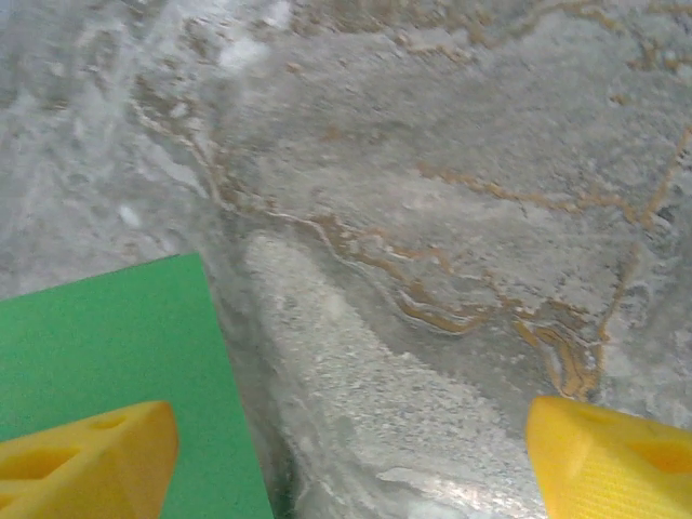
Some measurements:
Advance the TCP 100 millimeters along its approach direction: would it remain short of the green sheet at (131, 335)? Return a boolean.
False

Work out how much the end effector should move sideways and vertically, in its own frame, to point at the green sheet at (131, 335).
Left by 84 millimeters / down by 23 millimeters

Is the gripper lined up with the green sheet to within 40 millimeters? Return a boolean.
False

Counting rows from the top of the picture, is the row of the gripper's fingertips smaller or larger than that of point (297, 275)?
Larger

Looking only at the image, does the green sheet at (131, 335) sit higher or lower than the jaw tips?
Higher

